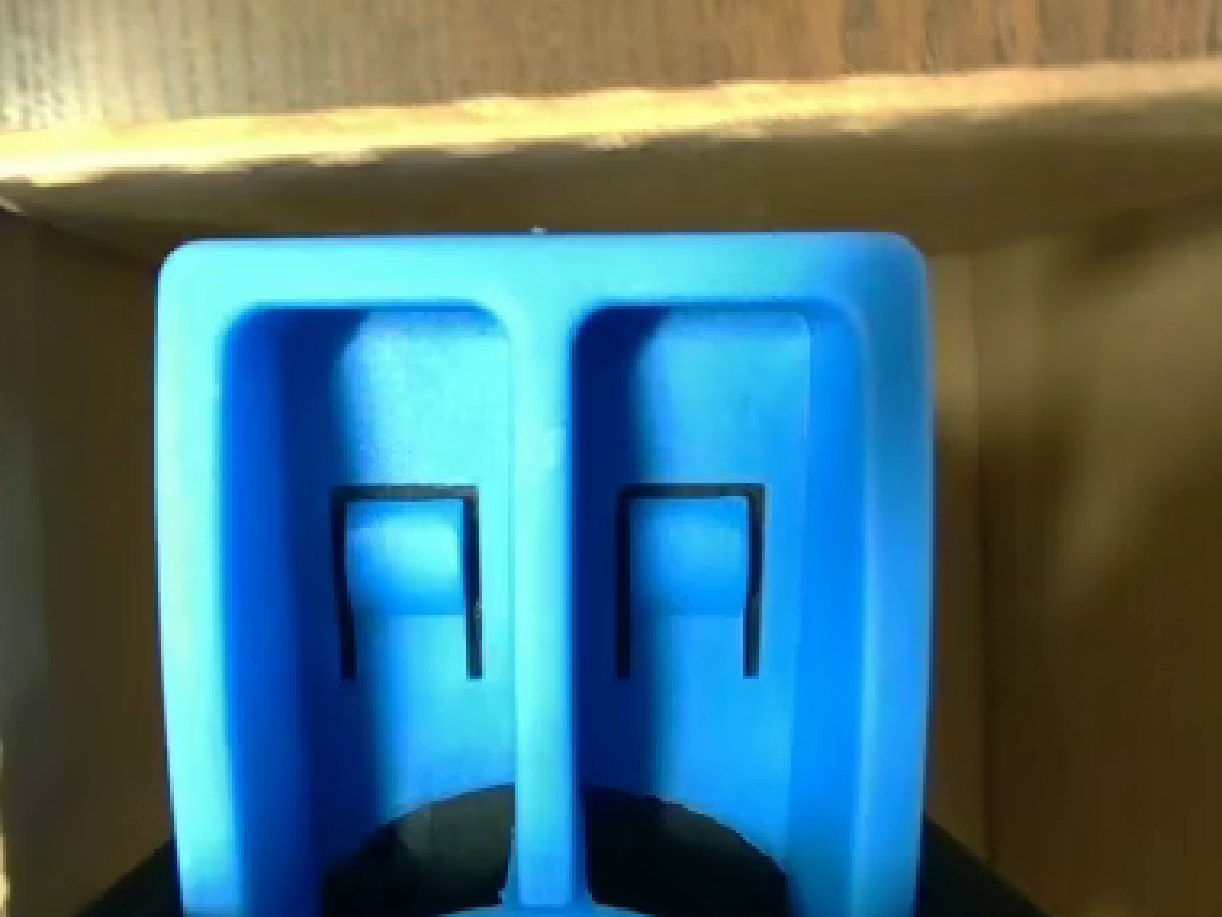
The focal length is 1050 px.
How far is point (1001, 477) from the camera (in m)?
0.181
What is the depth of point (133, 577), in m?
0.104
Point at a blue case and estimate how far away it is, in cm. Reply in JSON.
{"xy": [548, 452], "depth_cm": 6.9}
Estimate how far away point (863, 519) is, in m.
0.070
